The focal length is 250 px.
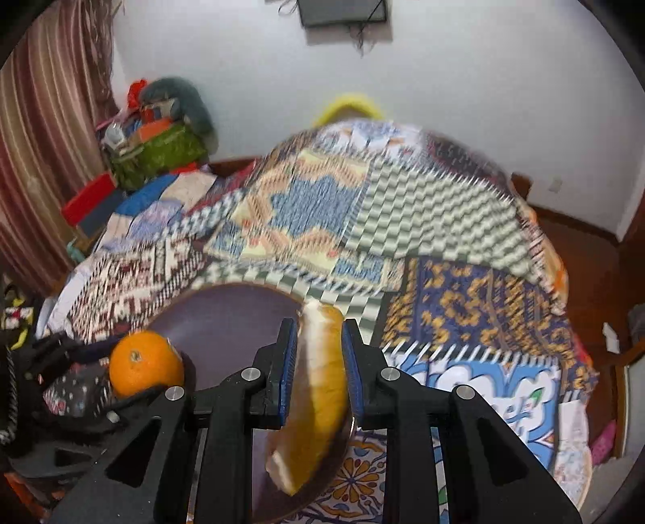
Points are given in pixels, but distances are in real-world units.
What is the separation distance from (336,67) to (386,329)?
1.253m

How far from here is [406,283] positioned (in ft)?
0.757

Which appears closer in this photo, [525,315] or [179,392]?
[179,392]

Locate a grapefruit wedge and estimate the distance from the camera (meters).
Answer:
(318, 387), 0.112 meters

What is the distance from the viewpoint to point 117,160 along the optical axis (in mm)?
1122

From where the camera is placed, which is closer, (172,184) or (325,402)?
(325,402)

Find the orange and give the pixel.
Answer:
(145,364)

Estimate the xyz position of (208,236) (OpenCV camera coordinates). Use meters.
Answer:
(-0.142, -0.042, 0.311)

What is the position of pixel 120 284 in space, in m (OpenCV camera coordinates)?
(-0.245, 0.021, 0.245)

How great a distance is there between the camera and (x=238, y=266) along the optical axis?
27.3 cm

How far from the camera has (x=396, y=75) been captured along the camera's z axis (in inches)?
34.11

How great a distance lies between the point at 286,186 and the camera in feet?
1.182

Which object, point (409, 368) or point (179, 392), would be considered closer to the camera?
point (179, 392)

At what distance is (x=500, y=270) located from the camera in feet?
0.730

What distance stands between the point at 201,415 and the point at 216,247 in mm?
269

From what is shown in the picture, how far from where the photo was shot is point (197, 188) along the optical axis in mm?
803

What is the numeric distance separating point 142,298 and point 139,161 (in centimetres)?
139.4

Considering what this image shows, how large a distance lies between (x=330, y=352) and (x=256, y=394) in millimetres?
59

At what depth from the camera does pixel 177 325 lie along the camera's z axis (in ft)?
0.634
